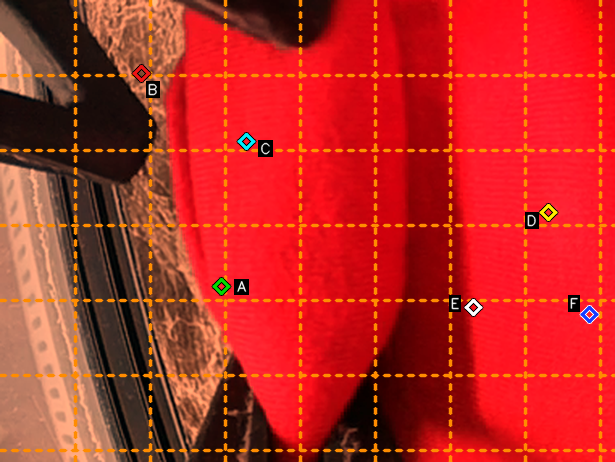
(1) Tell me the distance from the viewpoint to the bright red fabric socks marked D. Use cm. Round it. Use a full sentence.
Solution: The z-distance from the camera to the bright red fabric socks marked D is 6 centimeters.
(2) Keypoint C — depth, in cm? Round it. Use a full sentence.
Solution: The camera sees keypoint C at a depth of 7 centimeters.
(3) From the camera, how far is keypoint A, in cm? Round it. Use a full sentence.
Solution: The camera's distance to keypoint A comes out to 7 centimeters.
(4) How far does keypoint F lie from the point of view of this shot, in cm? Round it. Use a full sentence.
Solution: Relative to the camera, keypoint F sits at a depth of 6 centimeters.
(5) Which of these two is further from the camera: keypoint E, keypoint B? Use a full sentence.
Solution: Of keypoint E and keypoint B, the one farther from the camera is keypoint B.
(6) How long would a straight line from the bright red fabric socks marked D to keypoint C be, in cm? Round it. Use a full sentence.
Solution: Measured point to point, the bright red fabric socks marked D and keypoint C are 4 centimeters apart.
